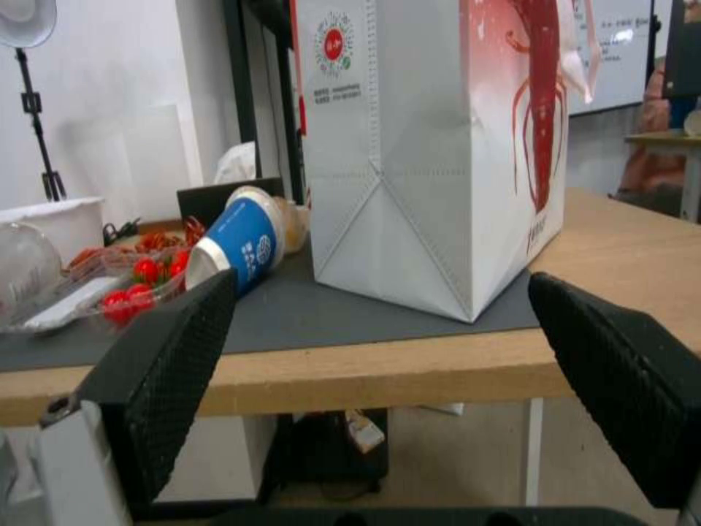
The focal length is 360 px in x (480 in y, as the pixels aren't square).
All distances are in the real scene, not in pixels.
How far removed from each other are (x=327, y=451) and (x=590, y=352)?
119.7 centimetres

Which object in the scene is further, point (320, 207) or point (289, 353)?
point (320, 207)

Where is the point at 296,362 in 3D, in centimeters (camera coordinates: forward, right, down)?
(25.4, -3.9, 5.2)

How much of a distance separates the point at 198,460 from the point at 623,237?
3.757ft

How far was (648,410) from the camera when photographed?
7.4cm

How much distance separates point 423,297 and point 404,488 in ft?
3.249

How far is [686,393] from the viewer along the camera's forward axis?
6.8cm

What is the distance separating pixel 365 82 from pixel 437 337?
17.4 cm

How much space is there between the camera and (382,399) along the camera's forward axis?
8.92 inches

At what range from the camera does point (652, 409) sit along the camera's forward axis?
0.239ft

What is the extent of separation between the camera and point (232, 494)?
1.104 m

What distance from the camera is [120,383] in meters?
0.070

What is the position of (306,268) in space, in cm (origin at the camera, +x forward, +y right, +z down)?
(44.7, -5.6, 0.2)

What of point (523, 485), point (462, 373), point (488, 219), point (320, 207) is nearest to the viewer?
point (462, 373)

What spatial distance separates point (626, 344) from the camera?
0.081 meters

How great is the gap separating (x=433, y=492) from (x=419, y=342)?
39.75 inches

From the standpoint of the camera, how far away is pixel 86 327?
0.379 m

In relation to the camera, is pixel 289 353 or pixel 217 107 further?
pixel 217 107

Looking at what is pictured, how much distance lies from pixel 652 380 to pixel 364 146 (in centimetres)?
26.9

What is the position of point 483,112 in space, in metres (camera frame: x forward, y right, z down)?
(0.252, 0.095, -0.083)

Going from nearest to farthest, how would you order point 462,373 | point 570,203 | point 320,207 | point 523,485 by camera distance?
1. point 462,373
2. point 320,207
3. point 570,203
4. point 523,485

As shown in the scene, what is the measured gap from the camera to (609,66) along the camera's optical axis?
238.7cm

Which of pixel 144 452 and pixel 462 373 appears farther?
pixel 462 373
